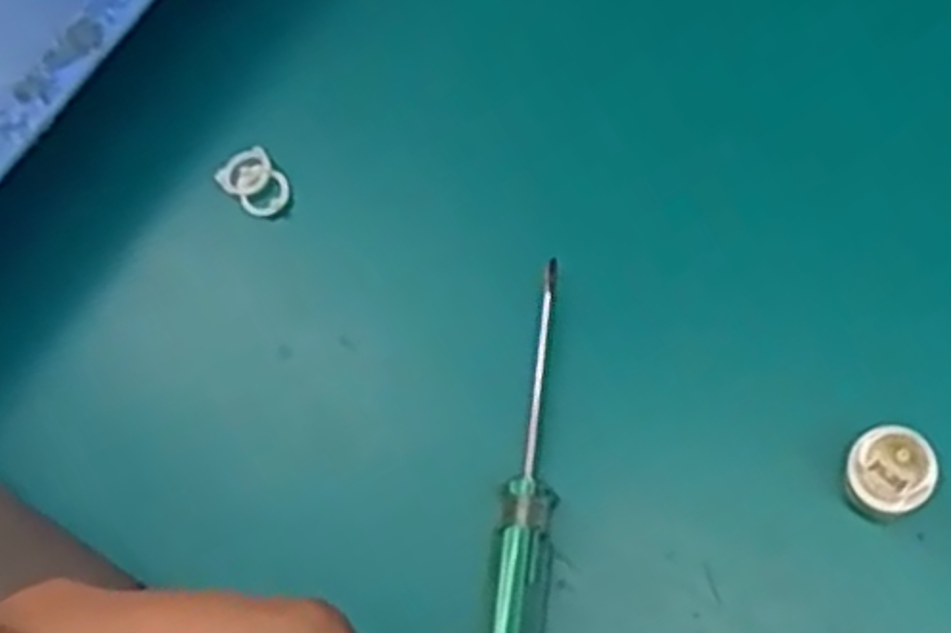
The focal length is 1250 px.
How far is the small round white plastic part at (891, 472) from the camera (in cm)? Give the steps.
Endpoints: (889, 423), (889, 521)
True size ≈ 2.4 cm
Apparent size = 521 − 423 = 98 px
Depth = focal length × true size ÷ apparent size = 1250 × 2.4 ÷ 98 = 30.6 cm
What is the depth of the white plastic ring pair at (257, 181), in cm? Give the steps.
Endpoints: (230, 157), (282, 213)
True size ≈ 2.3 cm
Apparent size = √((282 − 230)² + (213 − 157)²) = 76 px
Depth = focal length × true size ÷ apparent size = 1250 × 2.3 ÷ 76 = 37.8 cm
